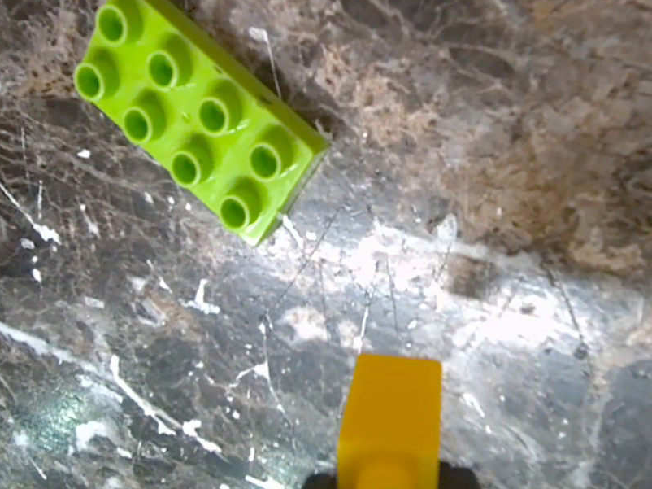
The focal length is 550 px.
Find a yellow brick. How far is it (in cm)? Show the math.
Location: (389, 439)
Edge pixels: (337, 479), (436, 484)
Apparent size = √((436 - 337)² + (484 - 479)²) = 99 px
Physical size ≈ 1.5 cm
Distance = focal length · physical size / apparent size = 550 · 1.5 / 99 = 8.3 cm
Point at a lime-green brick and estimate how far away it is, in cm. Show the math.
Location: (161, 80)
Edge pixels: (95, 23), (293, 198)
Apparent size = √((293 - 95)² + (198 - 23)²) = 264 px
Physical size ≈ 6.2 cm
Distance = focal length · physical size / apparent size = 550 · 6.2 / 264 = 12.9 cm
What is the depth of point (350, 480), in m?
0.083
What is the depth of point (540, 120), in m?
0.121
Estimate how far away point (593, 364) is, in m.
0.133
